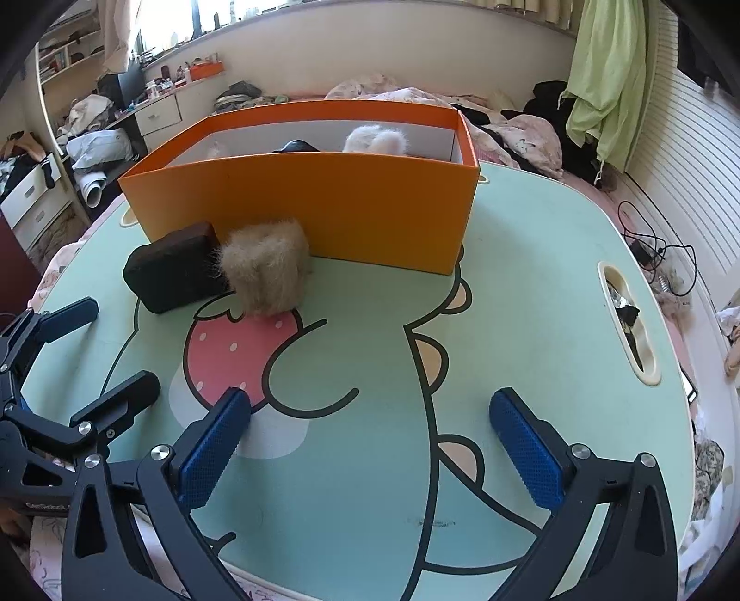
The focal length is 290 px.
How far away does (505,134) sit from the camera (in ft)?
1.993

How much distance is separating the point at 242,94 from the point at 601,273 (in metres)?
1.667

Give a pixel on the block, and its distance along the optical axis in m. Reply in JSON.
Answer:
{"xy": [171, 273], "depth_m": 0.123}

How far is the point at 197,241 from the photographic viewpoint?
0.393 feet

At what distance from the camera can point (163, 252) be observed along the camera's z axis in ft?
0.379

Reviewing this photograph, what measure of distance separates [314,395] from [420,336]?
0.181ft

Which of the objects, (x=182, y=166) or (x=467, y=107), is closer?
(x=182, y=166)

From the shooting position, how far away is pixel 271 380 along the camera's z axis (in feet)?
0.387

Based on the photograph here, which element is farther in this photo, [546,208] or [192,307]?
[546,208]

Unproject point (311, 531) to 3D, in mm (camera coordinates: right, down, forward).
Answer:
(-21, 81, 79)

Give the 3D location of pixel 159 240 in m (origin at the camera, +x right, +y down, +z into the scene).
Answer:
(-0.114, -0.038, 0.121)

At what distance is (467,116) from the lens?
2.369 feet

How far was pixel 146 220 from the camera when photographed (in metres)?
0.161

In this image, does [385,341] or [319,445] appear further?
[385,341]

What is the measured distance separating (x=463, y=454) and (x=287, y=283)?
0.336 feet

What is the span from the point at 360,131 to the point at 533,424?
0.170 meters

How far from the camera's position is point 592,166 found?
0.647 meters

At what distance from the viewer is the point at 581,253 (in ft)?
0.572
